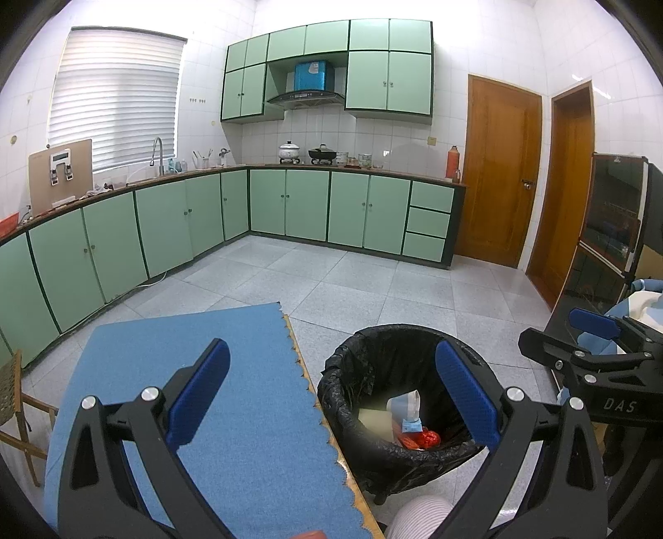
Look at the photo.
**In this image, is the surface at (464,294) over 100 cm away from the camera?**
yes

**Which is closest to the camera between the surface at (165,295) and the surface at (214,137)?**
From the camera's viewpoint, the closer of the surface at (165,295) and the surface at (214,137) is the surface at (165,295).

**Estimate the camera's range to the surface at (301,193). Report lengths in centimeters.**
The surface at (301,193) has a depth from the camera of 239 cm.

